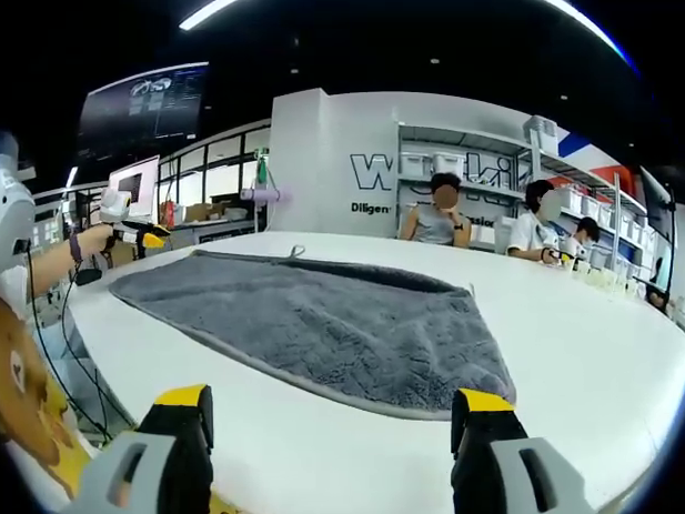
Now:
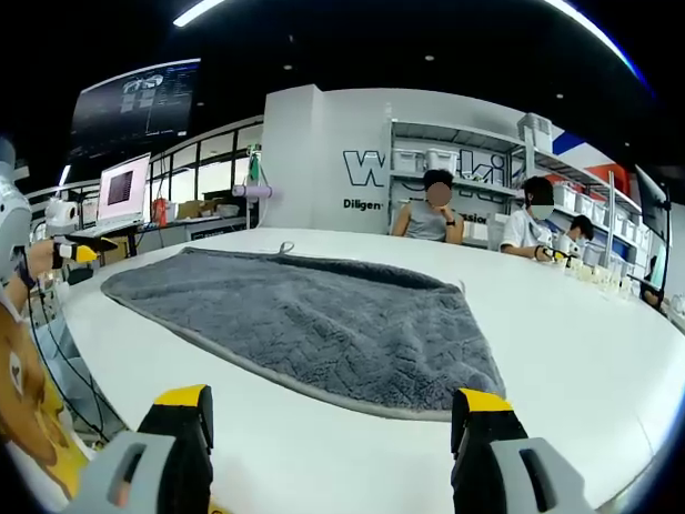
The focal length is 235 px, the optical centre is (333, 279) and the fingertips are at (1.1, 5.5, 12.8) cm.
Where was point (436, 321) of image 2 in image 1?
[447, 324]
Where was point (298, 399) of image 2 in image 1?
[312, 400]
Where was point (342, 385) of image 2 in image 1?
[358, 387]
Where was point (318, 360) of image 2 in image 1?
[333, 362]
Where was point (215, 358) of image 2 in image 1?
[228, 359]
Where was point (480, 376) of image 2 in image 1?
[491, 377]
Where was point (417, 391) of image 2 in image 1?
[432, 392]
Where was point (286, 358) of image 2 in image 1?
[302, 359]
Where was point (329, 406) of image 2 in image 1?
[344, 407]
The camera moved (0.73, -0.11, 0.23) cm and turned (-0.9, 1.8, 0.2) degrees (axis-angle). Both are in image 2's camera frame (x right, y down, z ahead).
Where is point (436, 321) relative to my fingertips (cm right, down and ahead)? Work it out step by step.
Match in image 1: (447, 324)
Lens distortion: small
Corrected for the turn = (447, 324) rotated by (0.9, -1.8, -0.2) degrees = (438, 319)
Parallax in x = 438 − 436 = 2 px, too small to triangulate
Depth ≈ 27.1 cm
Right of the camera ≈ 12.9 cm
Down from the camera ≈ 5.3 cm
Offset = (right, down, depth) − fingertips = (12.9, 5.3, 27.1) − (1.1, 5.5, 12.8) = (11.8, -0.2, 14.3) cm
Between the fingers? no
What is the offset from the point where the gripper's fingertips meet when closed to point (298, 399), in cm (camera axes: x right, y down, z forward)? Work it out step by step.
Match in image 1: (312, 400)
Lens distortion: small
Corrected for the turn = (312, 400) rotated by (0.9, -1.8, -0.2) degrees = (305, 396)
Parallax in x = 305 − 298 = 7 px, too small to triangulate
Depth ≈ 16.4 cm
Right of the camera ≈ -2.8 cm
Down from the camera ≈ 9.3 cm
Offset = (right, down, depth) − fingertips = (-2.8, 9.3, 16.4) − (1.1, 5.5, 12.8) = (-3.9, 3.8, 3.6) cm
Between the fingers? no
